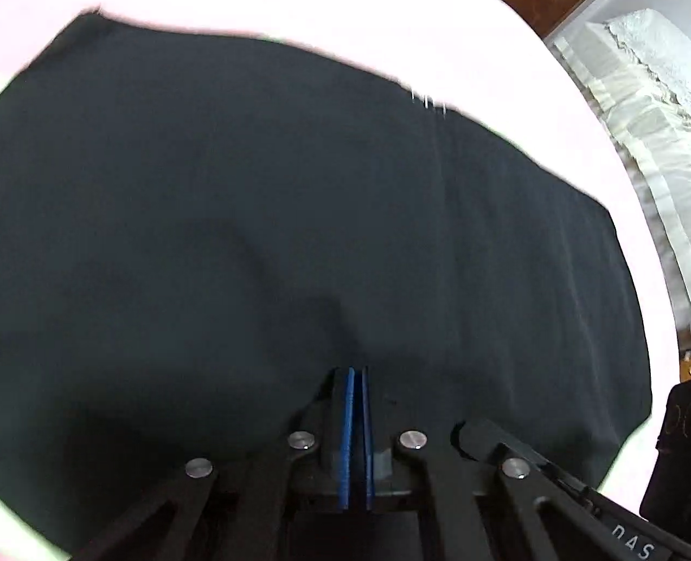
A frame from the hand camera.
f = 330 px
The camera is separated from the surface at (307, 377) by 10.7 centimeters.
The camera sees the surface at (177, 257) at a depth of 10.2 centimeters.
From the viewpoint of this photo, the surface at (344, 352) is 11.5 centimeters away.
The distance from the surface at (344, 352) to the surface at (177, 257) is 6.7 centimeters.
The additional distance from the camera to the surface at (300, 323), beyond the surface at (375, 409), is 2.7 centimeters.
